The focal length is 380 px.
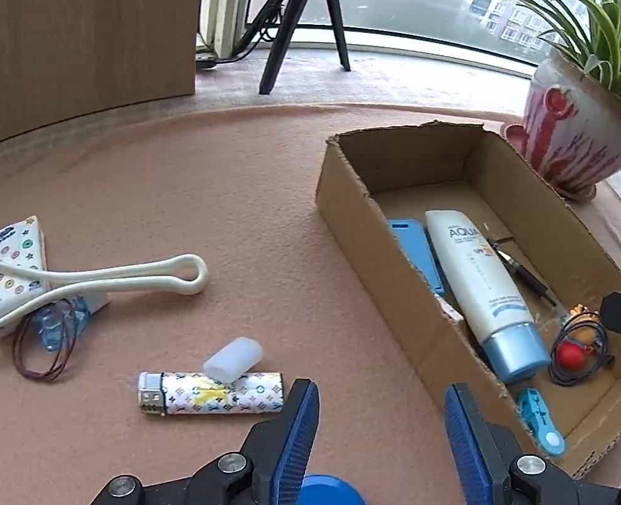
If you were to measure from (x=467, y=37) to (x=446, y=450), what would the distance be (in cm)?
70.7

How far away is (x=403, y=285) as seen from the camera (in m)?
0.207

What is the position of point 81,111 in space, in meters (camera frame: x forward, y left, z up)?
(0.349, 0.260, 0.158)

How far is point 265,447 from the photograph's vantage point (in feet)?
0.268

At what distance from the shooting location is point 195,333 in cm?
22.3

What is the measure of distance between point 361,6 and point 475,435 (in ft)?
2.029

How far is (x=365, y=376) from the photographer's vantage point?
8.64 inches

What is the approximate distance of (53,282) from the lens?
0.659 ft

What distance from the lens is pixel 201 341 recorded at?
220 millimetres

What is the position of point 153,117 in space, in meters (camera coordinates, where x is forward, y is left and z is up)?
(0.361, 0.169, 0.142)

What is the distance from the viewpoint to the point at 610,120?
28.2cm

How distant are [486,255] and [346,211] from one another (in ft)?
0.338

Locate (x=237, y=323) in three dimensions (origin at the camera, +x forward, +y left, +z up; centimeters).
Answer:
(23.1, 4.6, -4.3)

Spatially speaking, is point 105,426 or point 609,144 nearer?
point 105,426

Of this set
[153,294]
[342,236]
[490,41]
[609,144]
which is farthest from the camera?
[490,41]

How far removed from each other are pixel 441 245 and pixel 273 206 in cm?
13.1

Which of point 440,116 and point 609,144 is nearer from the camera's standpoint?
point 609,144

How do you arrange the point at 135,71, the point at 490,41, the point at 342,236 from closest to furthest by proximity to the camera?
the point at 342,236 → the point at 135,71 → the point at 490,41

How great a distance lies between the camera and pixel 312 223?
0.292 m

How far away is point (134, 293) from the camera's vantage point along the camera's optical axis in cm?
23.3

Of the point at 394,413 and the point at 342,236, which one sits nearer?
the point at 394,413

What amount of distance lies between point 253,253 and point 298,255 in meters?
0.032

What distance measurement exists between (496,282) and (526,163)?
0.132 meters
